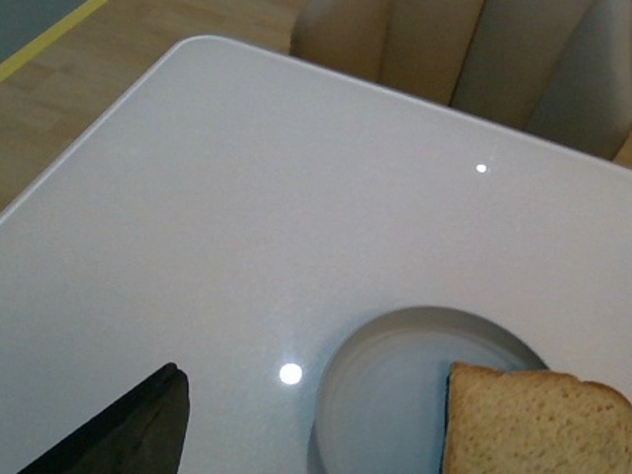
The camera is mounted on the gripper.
What depth does the camera see the spot at pixel column 41, row 180 at? Roughly is fine. Tell me briefly.
57 cm.

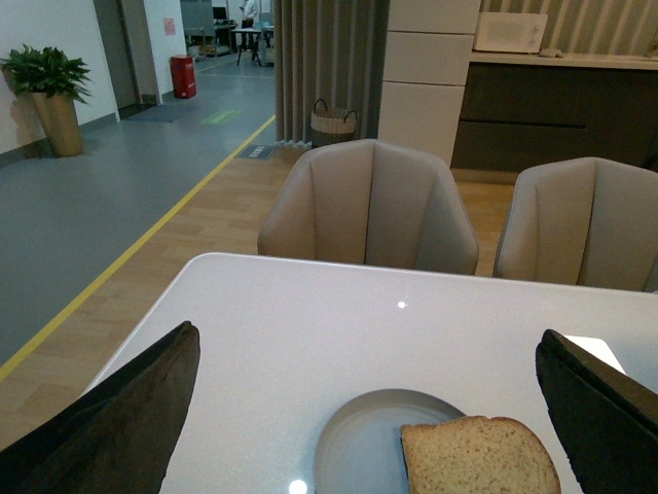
What depth does the camera see the spot at pixel column 608, row 379 at? Roughly is fine. Tell me briefly.
8 cm.

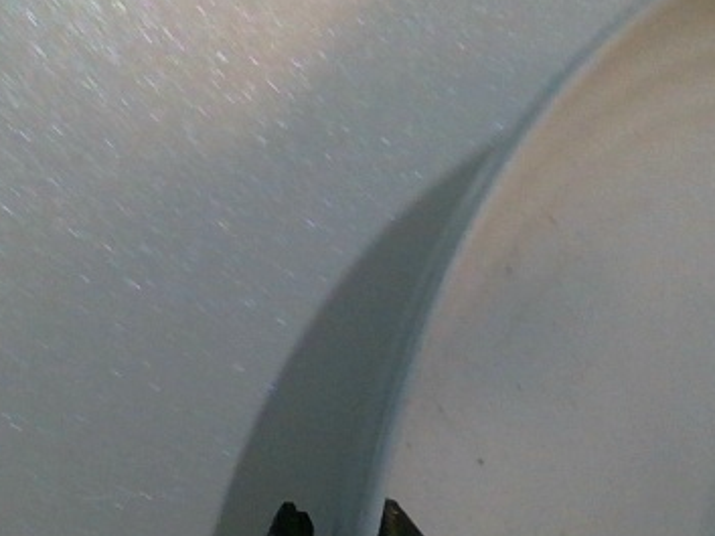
What depth does the camera see the spot at pixel column 21, row 377 at? Roughly is fine. Tell me briefly.
9 cm.

